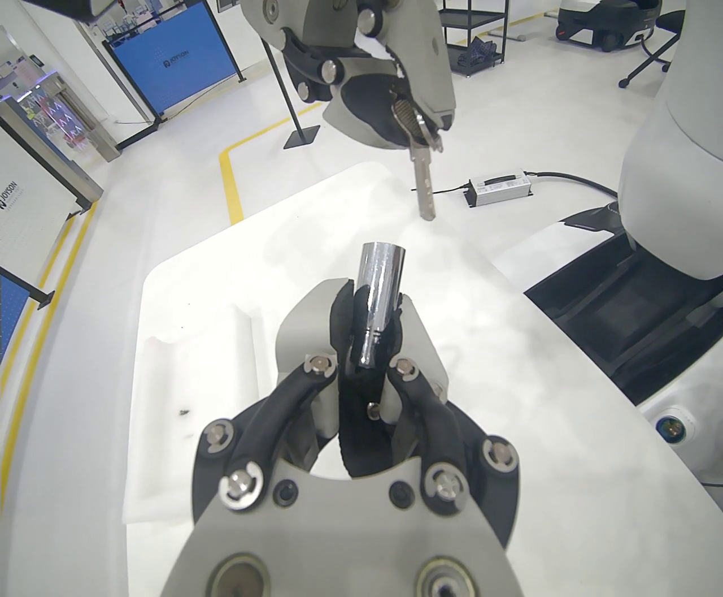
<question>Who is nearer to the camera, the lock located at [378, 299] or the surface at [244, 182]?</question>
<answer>lock located at [378, 299]</answer>
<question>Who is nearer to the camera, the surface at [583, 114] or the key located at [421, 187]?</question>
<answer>key located at [421, 187]</answer>
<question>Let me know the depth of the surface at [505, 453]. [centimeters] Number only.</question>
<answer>6.9</answer>
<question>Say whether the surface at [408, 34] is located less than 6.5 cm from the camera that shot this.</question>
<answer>No.</answer>
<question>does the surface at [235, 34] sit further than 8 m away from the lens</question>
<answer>No.</answer>
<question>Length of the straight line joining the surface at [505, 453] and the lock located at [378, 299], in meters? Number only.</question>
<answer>0.064</answer>
